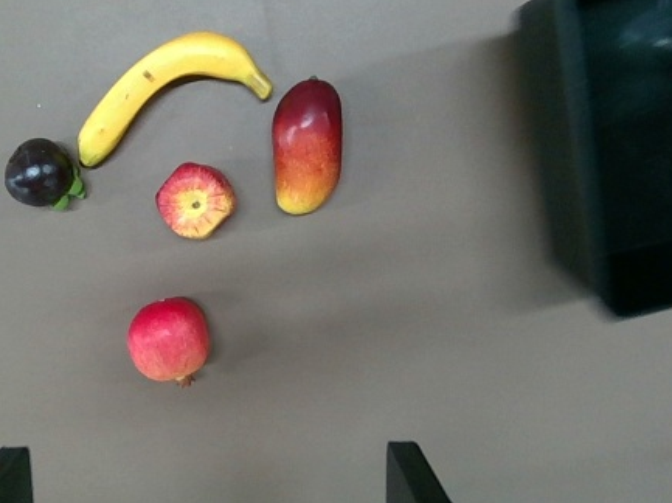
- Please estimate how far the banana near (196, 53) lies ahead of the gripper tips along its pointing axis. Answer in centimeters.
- About 38.2cm
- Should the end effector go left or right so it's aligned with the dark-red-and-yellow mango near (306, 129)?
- Right
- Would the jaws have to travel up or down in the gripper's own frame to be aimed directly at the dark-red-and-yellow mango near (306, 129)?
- Up
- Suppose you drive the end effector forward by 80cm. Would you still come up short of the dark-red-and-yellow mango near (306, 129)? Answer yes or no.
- No
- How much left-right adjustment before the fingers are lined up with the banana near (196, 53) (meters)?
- Left 0.039m
